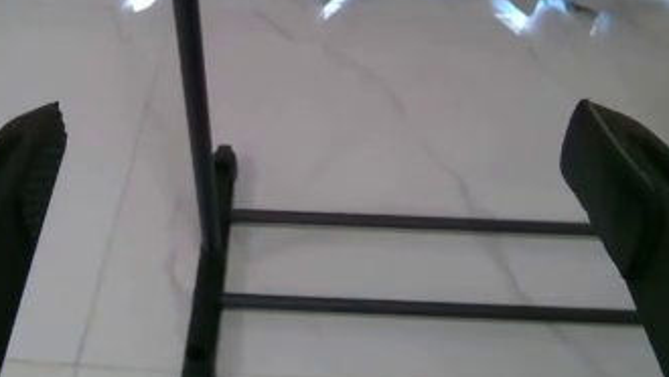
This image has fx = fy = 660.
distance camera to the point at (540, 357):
86.2 centimetres
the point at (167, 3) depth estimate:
128.2 centimetres
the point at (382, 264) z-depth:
93.1 centimetres
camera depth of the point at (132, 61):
117.3 centimetres
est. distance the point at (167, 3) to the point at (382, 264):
71.9 centimetres
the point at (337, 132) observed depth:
109.7 centimetres
